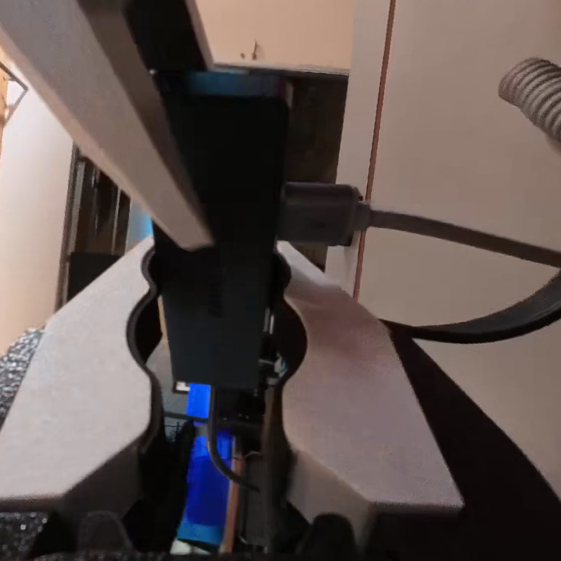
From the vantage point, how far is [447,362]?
25.4cm

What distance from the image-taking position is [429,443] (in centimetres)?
7.5

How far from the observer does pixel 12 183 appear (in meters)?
3.640

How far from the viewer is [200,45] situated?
102 mm

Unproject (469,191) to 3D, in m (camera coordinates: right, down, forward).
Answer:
(0.097, -0.047, 0.255)

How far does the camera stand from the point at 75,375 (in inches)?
3.05

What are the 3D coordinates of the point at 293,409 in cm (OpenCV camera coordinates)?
(0.1, 2.2, 7.7)

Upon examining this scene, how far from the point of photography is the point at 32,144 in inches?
144.33

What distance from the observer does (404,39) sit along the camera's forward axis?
39.7 cm

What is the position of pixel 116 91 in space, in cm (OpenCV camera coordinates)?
(-2.2, -2.5, 5.7)

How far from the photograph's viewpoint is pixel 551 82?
179 mm

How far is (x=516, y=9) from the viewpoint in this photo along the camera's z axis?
232 mm
